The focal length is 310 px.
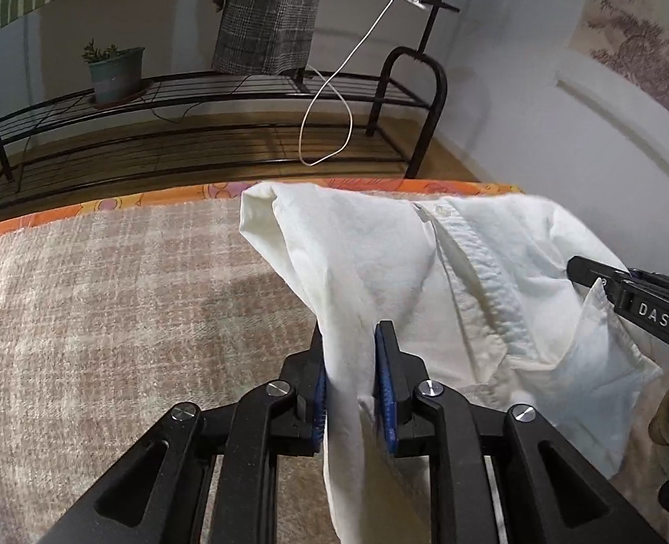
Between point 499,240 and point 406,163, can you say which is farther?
point 406,163

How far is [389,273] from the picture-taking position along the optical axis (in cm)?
15.3

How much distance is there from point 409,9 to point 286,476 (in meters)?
1.331

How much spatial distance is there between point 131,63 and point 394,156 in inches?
32.92

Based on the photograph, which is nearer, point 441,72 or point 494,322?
point 494,322

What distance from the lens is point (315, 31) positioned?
85.5cm

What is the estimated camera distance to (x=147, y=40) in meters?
0.655

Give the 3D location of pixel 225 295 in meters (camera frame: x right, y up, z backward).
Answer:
(-0.059, -0.013, -0.158)

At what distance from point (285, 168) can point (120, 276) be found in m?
0.711

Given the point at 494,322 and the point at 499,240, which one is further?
the point at 499,240

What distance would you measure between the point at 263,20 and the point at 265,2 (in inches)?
1.24

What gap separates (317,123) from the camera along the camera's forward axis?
102.4 cm

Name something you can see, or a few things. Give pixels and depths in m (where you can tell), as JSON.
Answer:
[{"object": "white button-up shirt", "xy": [401, 276], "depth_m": 0.156}, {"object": "white cable", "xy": [331, 106]}, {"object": "black metal rack", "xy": [201, 136], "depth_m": 0.837}, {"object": "potted plant", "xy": [114, 71]}, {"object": "checked beige blanket", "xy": [101, 316], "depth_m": 0.129}]

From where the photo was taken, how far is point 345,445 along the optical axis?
91 mm

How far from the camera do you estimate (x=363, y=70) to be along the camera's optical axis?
103.2 centimetres

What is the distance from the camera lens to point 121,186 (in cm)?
63.2

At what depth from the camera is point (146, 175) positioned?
0.670 metres

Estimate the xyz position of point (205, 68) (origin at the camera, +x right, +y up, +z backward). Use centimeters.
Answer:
(-46.5, 69.5, -83.3)
